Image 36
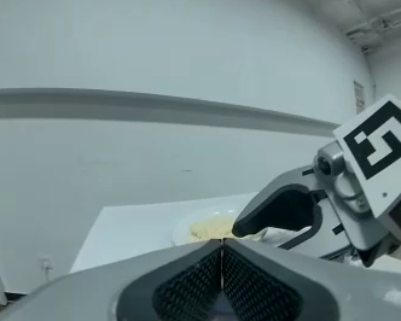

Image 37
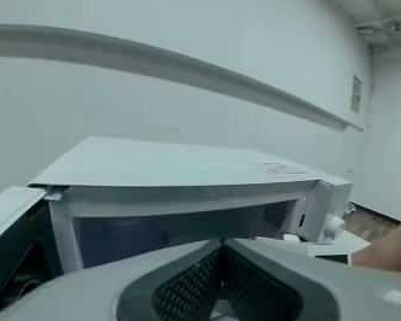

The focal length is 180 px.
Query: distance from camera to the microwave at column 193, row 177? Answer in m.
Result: 0.20 meters
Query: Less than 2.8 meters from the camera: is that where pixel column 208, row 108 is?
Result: Yep
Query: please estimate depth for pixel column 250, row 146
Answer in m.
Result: 1.63 meters
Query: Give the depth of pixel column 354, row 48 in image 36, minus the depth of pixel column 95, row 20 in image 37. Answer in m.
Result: 1.25 meters
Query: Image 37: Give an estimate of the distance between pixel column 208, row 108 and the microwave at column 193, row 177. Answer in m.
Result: 1.25 meters
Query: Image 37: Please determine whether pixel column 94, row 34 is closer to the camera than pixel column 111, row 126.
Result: Yep
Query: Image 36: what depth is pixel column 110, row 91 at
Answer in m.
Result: 1.03 meters
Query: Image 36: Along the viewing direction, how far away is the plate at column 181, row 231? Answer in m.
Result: 0.26 meters
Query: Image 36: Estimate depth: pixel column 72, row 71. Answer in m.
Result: 0.92 meters
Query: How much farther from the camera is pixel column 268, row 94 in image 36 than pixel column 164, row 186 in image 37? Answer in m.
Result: 1.23 meters
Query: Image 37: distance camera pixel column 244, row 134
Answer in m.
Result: 1.57 meters
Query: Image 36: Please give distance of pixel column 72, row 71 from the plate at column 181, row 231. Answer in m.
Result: 1.16 meters
